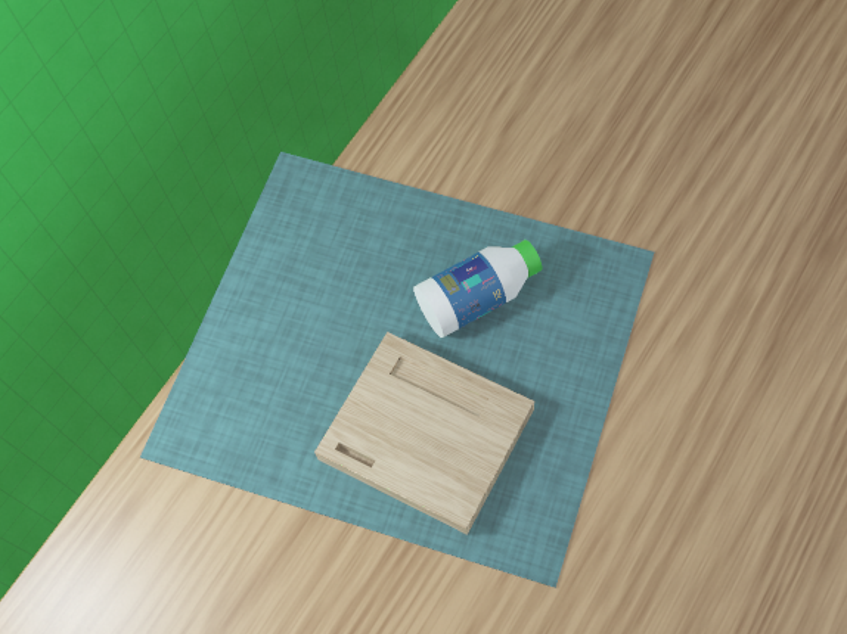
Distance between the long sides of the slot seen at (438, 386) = 18 mm
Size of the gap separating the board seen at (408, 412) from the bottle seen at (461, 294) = 17 mm
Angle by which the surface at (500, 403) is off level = 0 degrees
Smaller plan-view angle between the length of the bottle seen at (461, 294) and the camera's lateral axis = 30 degrees
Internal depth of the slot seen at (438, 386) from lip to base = 5 mm
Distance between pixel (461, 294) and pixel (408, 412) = 107 mm
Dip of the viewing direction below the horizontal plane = 64 degrees
